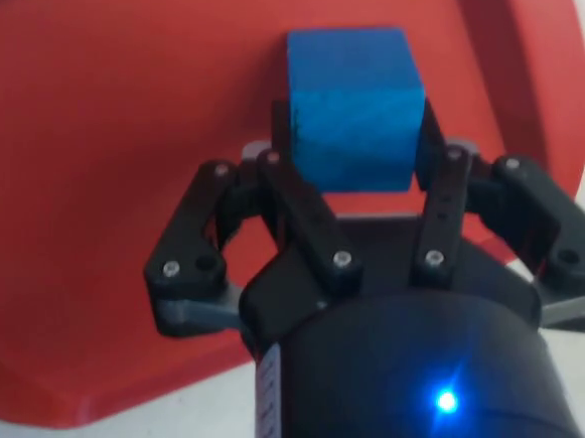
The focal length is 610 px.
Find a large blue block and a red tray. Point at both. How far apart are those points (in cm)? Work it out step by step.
Large blue block: at (351, 107), depth ≈ 20.6 cm
Red tray: at (122, 135), depth ≈ 28.5 cm
Offset in the image plane ≈ 9.6 cm
Depth offset = 28.5 − 20.6 = 7.9 cm
Total distance = √(offset in the image plane² + depth offset²) = √(9.6² + 7.9²) = 12.4 cm
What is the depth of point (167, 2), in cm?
24.5
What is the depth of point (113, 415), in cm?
43.3
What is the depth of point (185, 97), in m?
0.274
